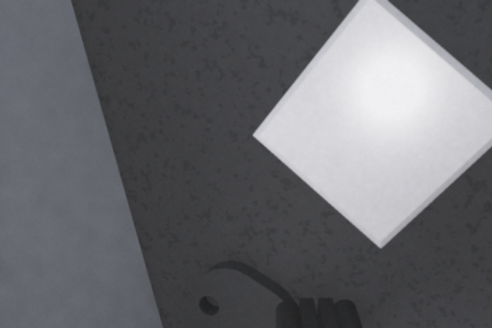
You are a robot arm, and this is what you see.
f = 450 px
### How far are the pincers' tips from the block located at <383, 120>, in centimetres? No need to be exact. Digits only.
4

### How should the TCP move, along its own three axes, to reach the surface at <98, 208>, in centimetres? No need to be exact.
left by 4, up by 2, forward by 1

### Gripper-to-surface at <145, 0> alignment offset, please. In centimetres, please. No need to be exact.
left by 3, up by 5

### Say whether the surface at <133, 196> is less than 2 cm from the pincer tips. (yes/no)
No

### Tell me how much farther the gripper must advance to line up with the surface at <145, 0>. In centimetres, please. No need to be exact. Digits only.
2

